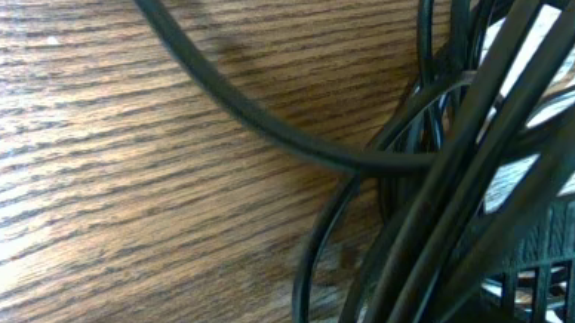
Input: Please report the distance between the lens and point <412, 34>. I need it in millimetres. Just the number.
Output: 121
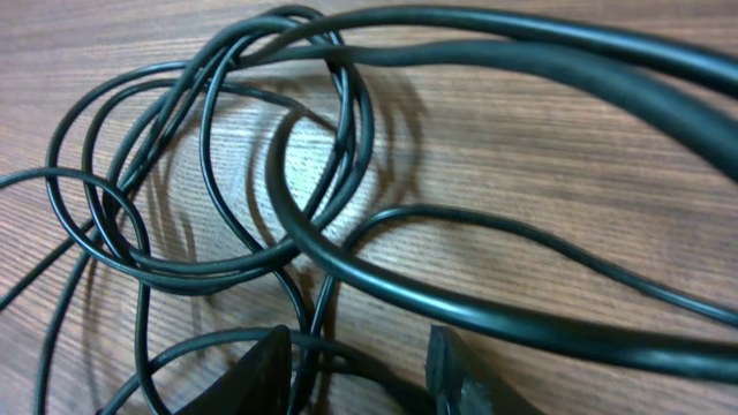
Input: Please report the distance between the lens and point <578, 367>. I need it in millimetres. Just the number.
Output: 88
